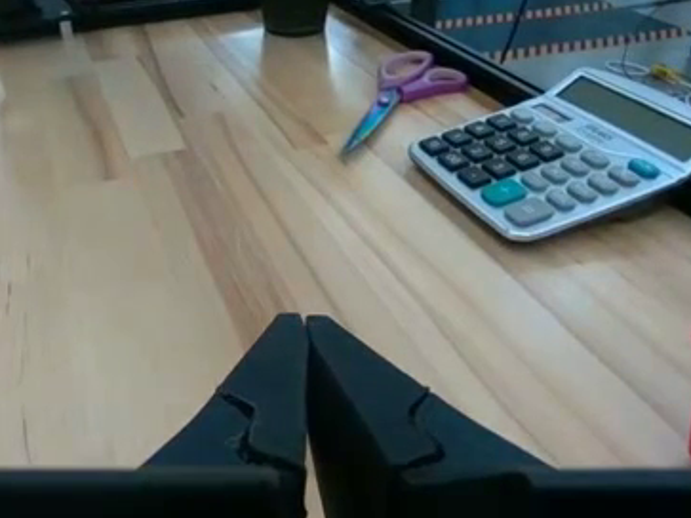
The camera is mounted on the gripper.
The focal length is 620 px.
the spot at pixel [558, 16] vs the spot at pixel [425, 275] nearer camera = spot at pixel [425, 275]
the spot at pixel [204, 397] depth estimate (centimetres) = 25.2
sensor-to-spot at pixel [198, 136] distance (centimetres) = 43.1
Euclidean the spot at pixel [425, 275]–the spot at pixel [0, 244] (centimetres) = 23.0
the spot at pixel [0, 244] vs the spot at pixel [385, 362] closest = spot at pixel [385, 362]
